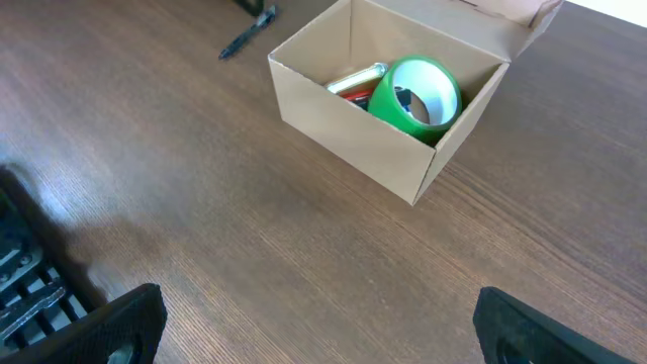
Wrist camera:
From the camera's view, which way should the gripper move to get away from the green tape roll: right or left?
Left.

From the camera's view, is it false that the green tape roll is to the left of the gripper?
Yes.

